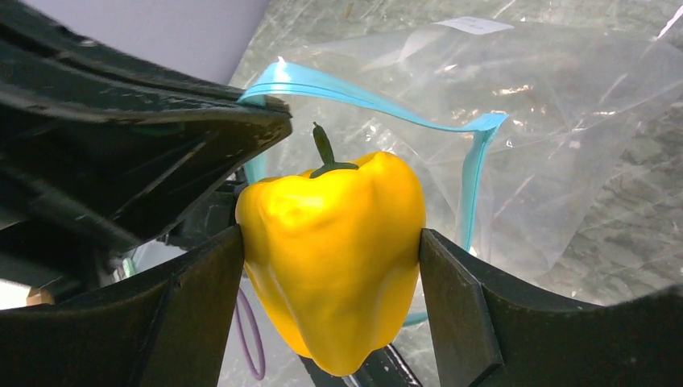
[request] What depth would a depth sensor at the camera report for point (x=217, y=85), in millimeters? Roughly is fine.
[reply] 137 millimetres.
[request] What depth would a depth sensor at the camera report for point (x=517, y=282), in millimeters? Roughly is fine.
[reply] 87 millimetres.
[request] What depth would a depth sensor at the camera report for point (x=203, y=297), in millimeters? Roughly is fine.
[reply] 102 millimetres.
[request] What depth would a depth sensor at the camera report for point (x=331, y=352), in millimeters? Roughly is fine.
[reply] 130 millimetres.
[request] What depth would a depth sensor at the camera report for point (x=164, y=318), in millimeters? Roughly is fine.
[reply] 81 millimetres.
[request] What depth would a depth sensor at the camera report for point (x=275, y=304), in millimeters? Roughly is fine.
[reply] 135 millimetres.
